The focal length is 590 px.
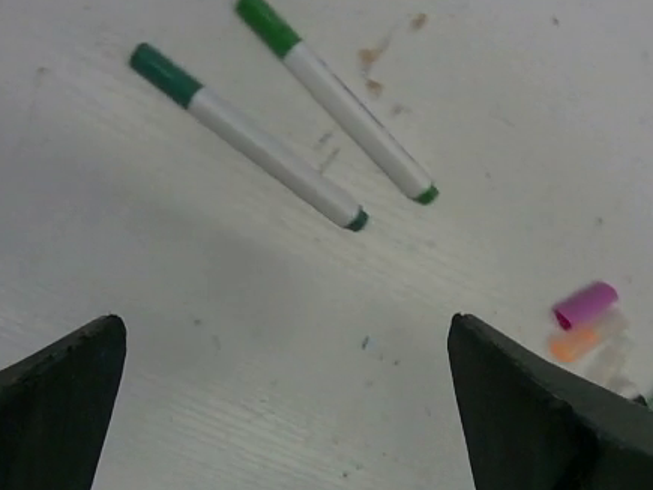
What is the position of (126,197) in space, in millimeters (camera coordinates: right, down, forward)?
(-86, -20, 251)

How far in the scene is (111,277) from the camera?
9.93 inches

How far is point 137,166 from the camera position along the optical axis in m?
0.251

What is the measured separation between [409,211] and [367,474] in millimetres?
127

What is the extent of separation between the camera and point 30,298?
24.6cm

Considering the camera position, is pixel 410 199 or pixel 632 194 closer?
pixel 410 199

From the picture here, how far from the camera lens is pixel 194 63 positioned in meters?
0.253

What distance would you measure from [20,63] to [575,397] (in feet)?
0.794

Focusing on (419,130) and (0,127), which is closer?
(0,127)

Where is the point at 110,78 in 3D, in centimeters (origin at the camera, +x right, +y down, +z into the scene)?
(-9.2, -7.0, 24.6)

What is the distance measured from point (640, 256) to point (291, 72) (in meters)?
0.202

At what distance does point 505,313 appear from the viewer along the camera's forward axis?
290 millimetres

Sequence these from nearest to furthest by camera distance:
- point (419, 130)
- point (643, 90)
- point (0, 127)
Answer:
point (0, 127)
point (419, 130)
point (643, 90)

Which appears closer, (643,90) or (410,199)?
(410,199)

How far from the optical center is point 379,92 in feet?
0.885

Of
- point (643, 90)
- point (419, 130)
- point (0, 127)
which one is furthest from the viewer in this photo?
point (643, 90)

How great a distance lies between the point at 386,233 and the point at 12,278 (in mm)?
164

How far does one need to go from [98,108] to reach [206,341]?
111 millimetres

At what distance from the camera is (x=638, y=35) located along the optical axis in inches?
11.60

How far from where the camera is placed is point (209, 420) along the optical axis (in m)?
0.265

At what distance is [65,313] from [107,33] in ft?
0.394

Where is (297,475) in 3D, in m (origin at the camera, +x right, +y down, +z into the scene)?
(-0.013, 0.108, 0.275)

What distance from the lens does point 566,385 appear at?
0.101m
